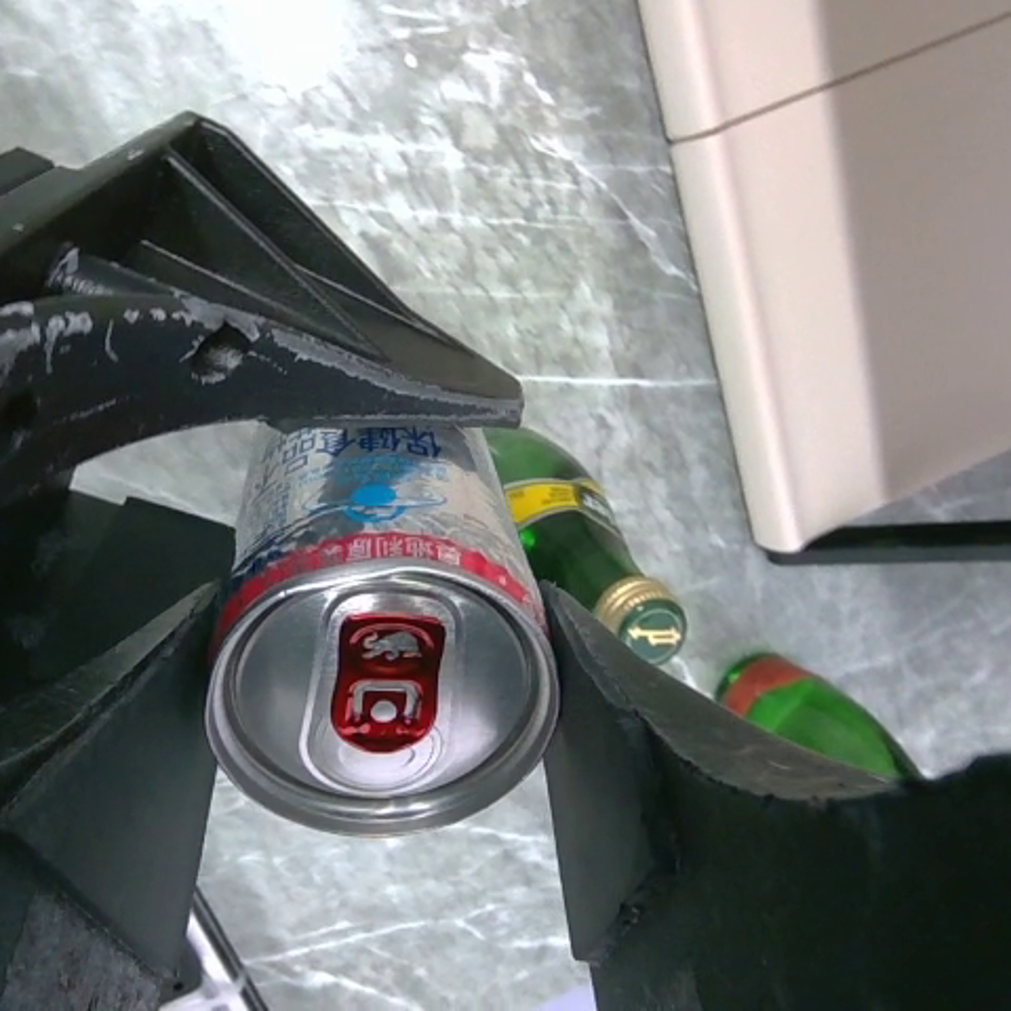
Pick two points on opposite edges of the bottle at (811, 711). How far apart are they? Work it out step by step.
True span: about 10.8 cm
Edges: (730, 670), (910, 761)
Span in the image = sqrt((910 - 730)^2 + (761 - 670)^2) = 202 px
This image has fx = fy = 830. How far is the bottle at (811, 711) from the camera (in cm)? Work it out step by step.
Distance = focal length * true span / span in the image = 830 * 10.8 / 202 = 44.4 cm
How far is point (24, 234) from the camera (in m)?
0.09
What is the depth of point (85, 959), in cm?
8.2
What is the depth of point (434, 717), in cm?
11.9
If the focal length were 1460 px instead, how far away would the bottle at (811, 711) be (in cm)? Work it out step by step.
Distance = focal length * true span / span in the image = 1460 * 10.8 / 202 = 78.1 cm
